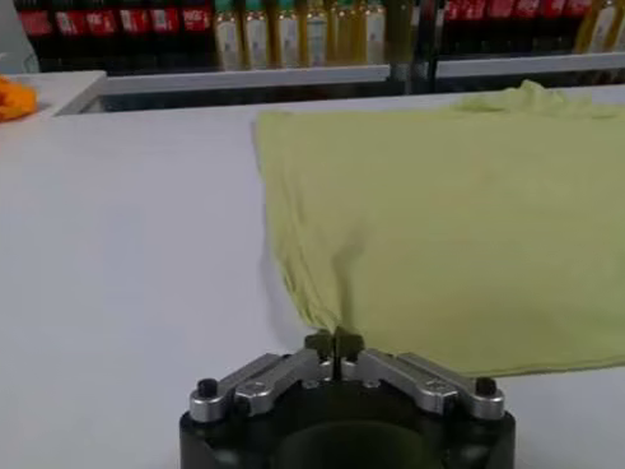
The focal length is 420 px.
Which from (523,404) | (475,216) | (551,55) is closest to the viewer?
(523,404)

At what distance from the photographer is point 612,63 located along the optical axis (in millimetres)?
1164

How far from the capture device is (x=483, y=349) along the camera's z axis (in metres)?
0.228

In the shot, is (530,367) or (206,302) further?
(206,302)

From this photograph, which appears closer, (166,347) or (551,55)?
(166,347)

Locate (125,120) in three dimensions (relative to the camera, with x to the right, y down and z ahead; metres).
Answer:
(-0.245, -0.149, 0.547)

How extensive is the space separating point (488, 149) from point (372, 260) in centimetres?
24.5

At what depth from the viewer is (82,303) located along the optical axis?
26.6 centimetres

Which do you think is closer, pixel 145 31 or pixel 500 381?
pixel 500 381

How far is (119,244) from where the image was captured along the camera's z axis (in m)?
0.321

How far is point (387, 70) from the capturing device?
1.083m

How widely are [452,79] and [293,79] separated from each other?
45.7 cm

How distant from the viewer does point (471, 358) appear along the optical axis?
0.222 meters

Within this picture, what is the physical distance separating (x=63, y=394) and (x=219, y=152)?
1.003ft

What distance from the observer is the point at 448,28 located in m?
1.082

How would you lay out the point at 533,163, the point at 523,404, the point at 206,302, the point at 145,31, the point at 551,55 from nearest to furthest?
1. the point at 523,404
2. the point at 206,302
3. the point at 533,163
4. the point at 145,31
5. the point at 551,55

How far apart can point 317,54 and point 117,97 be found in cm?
56.2

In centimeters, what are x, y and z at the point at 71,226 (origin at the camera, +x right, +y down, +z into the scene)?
(-19.9, -0.7, 34.3)

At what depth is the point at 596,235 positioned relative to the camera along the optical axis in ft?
1.063

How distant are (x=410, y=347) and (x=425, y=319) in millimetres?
24

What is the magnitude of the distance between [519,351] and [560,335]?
0.030 m

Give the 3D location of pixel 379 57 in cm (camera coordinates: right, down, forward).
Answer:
(17.3, -45.1, 108.3)

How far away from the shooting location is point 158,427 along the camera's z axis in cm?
19.6
